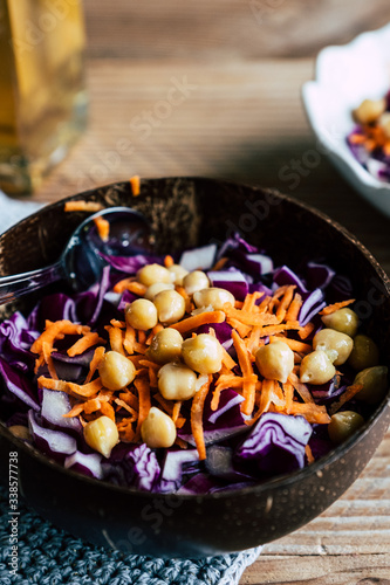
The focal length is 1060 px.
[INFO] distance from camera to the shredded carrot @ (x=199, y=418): 31 cm
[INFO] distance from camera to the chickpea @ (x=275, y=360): 32 cm
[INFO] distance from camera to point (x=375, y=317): 35 cm
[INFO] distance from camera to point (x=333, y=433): 32 cm
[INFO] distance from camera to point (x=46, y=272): 37 cm
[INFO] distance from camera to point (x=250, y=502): 28 cm
